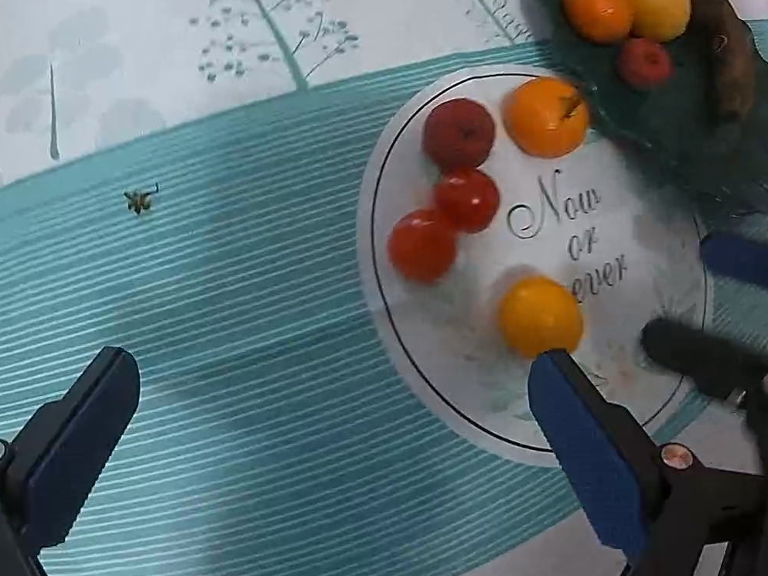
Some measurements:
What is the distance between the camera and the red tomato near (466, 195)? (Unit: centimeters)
18.6
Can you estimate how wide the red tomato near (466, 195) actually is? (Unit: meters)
0.027
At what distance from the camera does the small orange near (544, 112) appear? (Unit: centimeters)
19.5
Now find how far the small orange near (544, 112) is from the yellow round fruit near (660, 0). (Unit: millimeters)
143
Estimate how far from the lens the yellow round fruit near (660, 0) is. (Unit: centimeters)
21.9
